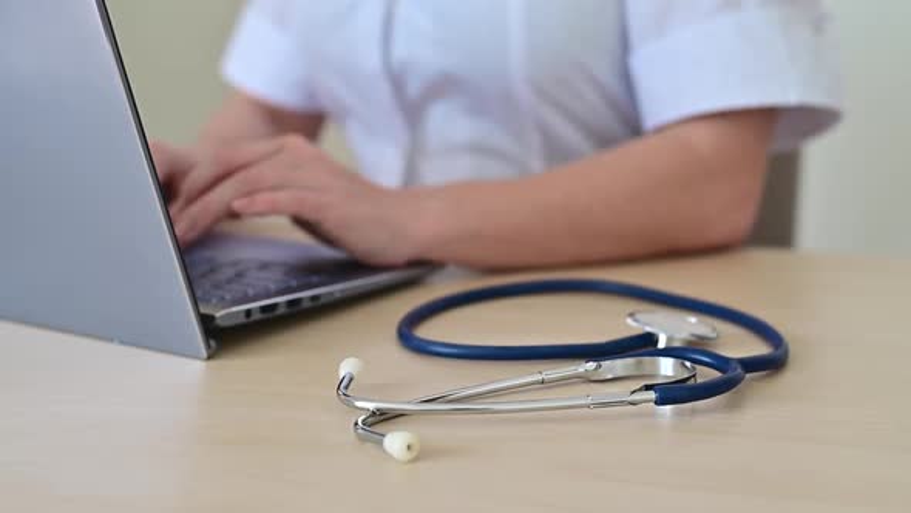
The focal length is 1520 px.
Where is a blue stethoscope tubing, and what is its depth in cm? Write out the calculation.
Position in the image: (616, 345)
Edge pixels: (403, 317), (786, 354)
Size in the image = sqrt((786 - 403)^2 + (354 - 317)^2) = 385 px
Real size ≈ 21.6 cm
Distance from the camera = focal length * real size / size in the image = 1520 * 21.6 / 385 = 85.3 cm
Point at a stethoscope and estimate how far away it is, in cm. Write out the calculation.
Position in the image: (596, 366)
Edge pixels: (337, 388), (782, 336)
Size in the image = sqrt((782 - 337)^2 + (388 - 336)^2) = 448 px
Real size ≈ 23.8 cm
Distance from the camera = focal length * real size / size in the image = 1520 * 23.8 / 448 = 80.8 cm
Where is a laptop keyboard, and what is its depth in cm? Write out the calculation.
Position in the image: (264, 277)
Edge pixels: (192, 281), (374, 271)
Size in the image = sqrt((374 - 192)^2 + (281 - 271)^2) = 182 px
Real size ≈ 11.7 cm
Distance from the camera = focal length * real size / size in the image = 1520 * 11.7 / 182 = 97.7 cm
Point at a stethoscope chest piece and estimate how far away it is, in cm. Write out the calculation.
Position in the image: (672, 328)
Edge pixels: (627, 319), (717, 336)
Size in the image = sqrt((717 - 627)^2 + (336 - 319)^2) = 92 px
Real size ≈ 5.2 cm
Distance from the camera = focal length * real size / size in the image = 1520 * 5.2 / 92 = 85.9 cm
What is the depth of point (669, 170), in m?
1.104
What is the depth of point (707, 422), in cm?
75.7
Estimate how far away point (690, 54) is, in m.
1.099
